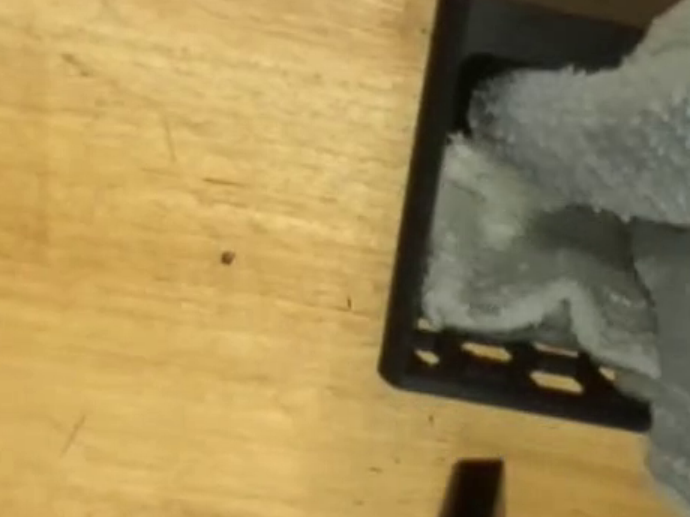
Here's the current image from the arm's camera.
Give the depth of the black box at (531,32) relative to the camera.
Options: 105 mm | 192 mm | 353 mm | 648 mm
192 mm
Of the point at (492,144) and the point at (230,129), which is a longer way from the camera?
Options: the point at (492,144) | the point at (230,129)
the point at (230,129)
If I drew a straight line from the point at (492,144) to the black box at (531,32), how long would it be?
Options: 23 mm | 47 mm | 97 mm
23 mm
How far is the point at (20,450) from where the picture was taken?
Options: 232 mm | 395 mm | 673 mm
395 mm
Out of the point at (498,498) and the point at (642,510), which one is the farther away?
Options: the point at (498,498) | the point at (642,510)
the point at (642,510)
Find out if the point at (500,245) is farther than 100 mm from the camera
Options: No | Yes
Yes
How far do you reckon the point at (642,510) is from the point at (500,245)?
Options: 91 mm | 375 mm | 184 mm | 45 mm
184 mm
